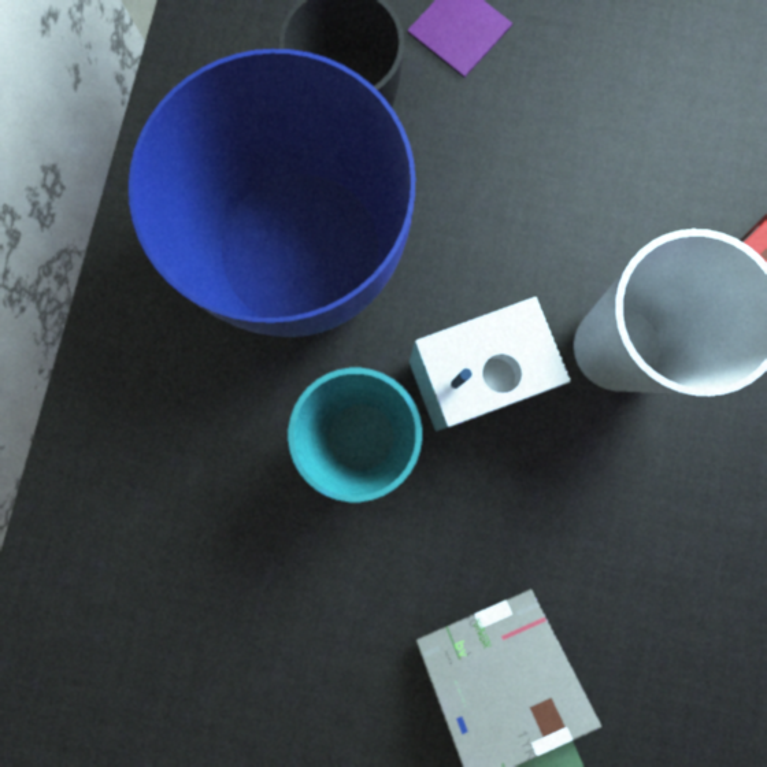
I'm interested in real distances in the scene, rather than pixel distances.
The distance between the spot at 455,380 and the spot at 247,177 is 21.2 cm.
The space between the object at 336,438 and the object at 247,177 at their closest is 2.7 cm.
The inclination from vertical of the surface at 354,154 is 14°.
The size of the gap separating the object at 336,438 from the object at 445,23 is 24.1 cm.
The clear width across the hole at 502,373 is 2.2 cm.
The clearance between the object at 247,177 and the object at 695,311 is 11.1 cm.
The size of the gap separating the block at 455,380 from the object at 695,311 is 2.6 cm.
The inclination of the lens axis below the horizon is 83°.
